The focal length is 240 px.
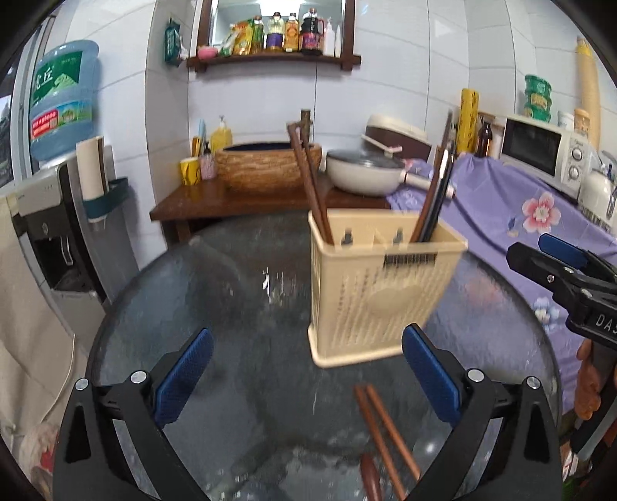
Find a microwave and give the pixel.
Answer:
[540, 150]

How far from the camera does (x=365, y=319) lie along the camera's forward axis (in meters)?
0.214

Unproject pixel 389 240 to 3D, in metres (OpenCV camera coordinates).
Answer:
(0.088, -0.020, 0.246)

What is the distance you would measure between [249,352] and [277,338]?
1.61 inches

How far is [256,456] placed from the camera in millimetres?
159

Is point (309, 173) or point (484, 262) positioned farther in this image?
point (484, 262)

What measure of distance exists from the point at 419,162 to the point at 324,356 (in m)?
0.865

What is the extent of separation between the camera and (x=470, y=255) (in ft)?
1.573

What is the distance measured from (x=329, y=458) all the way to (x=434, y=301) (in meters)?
0.189

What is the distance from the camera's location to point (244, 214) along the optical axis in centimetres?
69.0

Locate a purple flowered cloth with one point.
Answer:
(521, 208)

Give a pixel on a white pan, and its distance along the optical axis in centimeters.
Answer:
(363, 174), 68.9 centimeters

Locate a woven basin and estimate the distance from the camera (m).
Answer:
(266, 166), 0.653 m

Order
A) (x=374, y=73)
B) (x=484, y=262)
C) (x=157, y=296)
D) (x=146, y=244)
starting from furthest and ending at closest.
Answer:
(x=374, y=73)
(x=146, y=244)
(x=484, y=262)
(x=157, y=296)

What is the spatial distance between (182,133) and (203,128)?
0.109 meters

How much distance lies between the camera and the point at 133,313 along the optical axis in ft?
0.953

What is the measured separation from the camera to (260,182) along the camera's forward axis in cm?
69.2

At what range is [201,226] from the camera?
30.55 inches

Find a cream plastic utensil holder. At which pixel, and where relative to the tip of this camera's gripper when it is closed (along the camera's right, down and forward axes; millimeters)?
(382, 293), offset (64, -5, 65)

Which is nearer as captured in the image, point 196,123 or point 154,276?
point 154,276

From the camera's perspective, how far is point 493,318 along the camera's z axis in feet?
1.004

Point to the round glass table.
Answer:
(185, 308)

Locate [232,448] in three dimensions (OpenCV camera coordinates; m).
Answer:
(-0.072, 0.179, 0.162)
